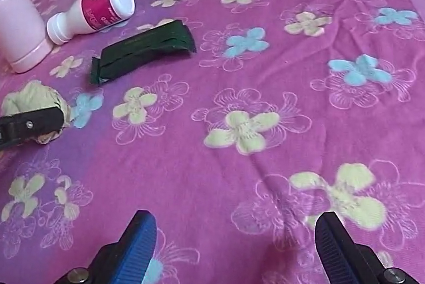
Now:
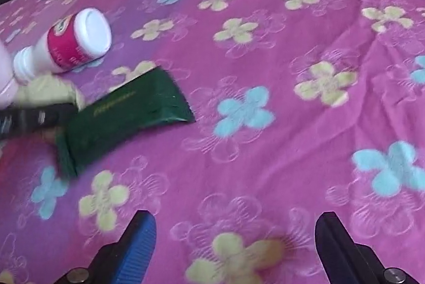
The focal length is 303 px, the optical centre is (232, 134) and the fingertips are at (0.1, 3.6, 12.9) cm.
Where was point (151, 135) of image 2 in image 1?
[173, 61]
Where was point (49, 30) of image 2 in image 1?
out of view
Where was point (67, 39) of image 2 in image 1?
[101, 1]
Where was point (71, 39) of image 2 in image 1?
[105, 1]
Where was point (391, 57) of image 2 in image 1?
[359, 8]
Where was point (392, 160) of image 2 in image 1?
[359, 65]
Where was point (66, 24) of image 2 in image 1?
out of view
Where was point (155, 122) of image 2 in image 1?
[176, 49]
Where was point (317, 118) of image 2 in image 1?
[300, 43]
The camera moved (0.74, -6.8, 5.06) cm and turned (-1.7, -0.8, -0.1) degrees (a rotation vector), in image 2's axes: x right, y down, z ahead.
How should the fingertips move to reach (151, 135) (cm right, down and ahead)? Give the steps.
Match in image 1: (173, 61)
Lens distortion: small
Without the rotation = (173, 61) rotated by (1.7, 0.8, 0.1) degrees = (177, 52)
Parallax in y = 52 - 135 = -83 px
Pixels from centre = 52 - 134 = -82 px
Depth = (focal length · move down - pixels from centre · move ahead) / parallax = (303 · (-6.8) - (-82) · 5.06) / (-83) = (-2060.4 - (-414.92)) / (-83) = -1645.48 / (-83) = 19.8 cm
Right of the camera = (x - centre x) · depth / focal length = (151 - 232) · 19.8 / 303 = -5.3 cm
Down from the camera = (y - centre y) · depth / focal length = (135 - 134) · 19.8 / 303 = 0.1 cm
Offset = (right, down, depth) - fingertips = (-5.3, 0.1, 19.8) - (0.1, 3.6, 12.9) = (-5.4, -3.5, 6.9) cm
If I closed now, would that point be between the fingertips? no
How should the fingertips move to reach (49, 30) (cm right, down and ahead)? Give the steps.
Match in image 1: out of view, so can't triangulate
Depth ≈ 23.9 cm
Right of the camera ≈ -17.5 cm
Down from the camera ≈ -9.9 cm
Offset = (right, down, depth) - fingertips = (-17.5, -9.9, 23.9) - (0.1, 3.6, 12.9) = (-17.6, -13.5, 11.0) cm
If I closed now, would that point be between the fingertips? no
